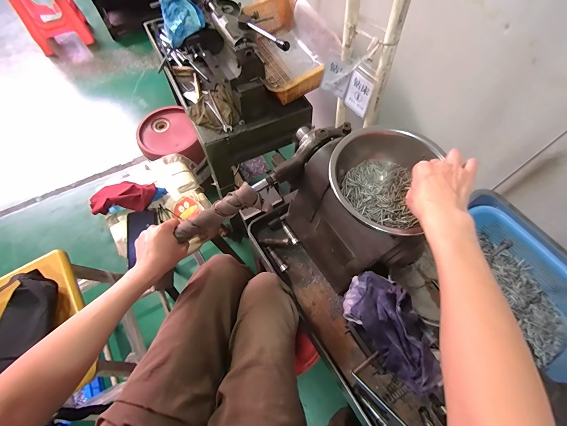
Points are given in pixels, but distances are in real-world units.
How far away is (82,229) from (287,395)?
1.531m

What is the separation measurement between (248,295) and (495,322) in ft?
1.291

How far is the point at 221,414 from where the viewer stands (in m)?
0.437

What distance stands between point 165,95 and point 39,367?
200.7 cm

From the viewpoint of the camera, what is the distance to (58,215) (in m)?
1.533

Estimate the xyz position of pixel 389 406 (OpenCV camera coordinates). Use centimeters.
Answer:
(21.0, 38.4, 55.5)

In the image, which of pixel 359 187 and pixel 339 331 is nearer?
pixel 359 187

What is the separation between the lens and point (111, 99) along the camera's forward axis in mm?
2088

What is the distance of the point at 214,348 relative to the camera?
48.2 centimetres

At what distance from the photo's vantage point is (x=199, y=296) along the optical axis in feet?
1.648

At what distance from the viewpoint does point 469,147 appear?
74.4 cm

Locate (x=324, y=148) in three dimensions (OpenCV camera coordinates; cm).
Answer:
(7.2, -11.6, 49.7)

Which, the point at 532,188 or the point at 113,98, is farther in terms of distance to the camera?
the point at 113,98

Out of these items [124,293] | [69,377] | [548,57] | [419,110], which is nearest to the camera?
[69,377]

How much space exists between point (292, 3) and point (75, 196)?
1.523 meters

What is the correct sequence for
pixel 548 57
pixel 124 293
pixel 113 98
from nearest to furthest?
pixel 124 293 → pixel 548 57 → pixel 113 98

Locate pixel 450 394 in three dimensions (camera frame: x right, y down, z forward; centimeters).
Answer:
(13.8, 15.0, 23.1)

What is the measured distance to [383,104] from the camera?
2.930 feet

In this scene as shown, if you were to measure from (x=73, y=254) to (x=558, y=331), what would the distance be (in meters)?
1.849

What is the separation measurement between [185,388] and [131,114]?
211.0 centimetres

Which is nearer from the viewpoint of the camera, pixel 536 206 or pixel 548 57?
pixel 548 57

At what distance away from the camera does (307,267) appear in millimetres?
686

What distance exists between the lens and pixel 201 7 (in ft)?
2.884
